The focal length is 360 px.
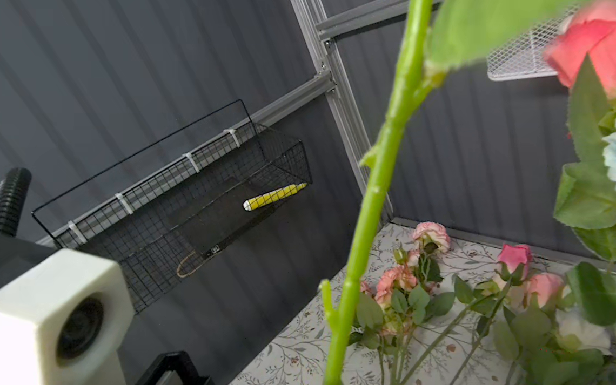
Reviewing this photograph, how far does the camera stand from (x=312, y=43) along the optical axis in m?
0.81

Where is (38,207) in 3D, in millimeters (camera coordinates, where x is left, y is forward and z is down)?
(388, 574, 22)

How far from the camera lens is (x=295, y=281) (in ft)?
2.80

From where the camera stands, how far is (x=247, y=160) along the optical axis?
0.74m

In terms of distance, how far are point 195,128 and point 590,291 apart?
0.64 m

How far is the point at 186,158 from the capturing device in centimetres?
66.7

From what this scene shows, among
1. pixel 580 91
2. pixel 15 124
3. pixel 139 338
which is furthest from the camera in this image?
pixel 139 338

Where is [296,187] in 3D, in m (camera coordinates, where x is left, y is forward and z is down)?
(0.016, 0.641, -0.008)

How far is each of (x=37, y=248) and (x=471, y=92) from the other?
643mm

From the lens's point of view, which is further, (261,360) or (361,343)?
(261,360)

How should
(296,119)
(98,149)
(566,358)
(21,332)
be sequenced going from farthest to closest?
1. (296,119)
2. (98,149)
3. (566,358)
4. (21,332)

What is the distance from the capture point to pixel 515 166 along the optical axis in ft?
2.04

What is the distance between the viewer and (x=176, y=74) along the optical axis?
666mm

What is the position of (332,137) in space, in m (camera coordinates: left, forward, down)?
(-0.062, 0.877, -0.121)

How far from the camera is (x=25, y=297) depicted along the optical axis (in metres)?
0.11

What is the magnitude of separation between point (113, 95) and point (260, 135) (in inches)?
9.91

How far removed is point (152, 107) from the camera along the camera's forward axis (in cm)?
64.8

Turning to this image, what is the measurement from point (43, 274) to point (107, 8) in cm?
61.0

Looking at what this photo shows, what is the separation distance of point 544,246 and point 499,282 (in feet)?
0.54

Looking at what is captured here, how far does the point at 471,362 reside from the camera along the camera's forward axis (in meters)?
0.53

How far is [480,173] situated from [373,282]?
0.30 m

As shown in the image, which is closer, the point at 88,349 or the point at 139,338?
the point at 88,349

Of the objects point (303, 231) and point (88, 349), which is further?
point (303, 231)
